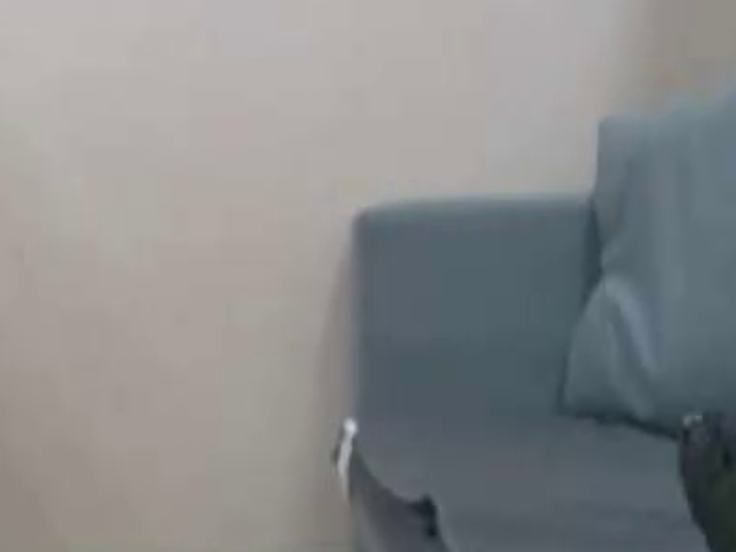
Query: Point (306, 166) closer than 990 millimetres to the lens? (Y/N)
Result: N
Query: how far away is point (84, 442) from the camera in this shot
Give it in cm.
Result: 174.7 centimetres
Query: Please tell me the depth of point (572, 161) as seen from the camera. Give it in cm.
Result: 188.6 centimetres
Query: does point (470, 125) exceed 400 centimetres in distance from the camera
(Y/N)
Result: N
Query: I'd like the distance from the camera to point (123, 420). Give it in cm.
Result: 176.0 centimetres
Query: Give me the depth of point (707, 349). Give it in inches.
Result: 53.1 inches
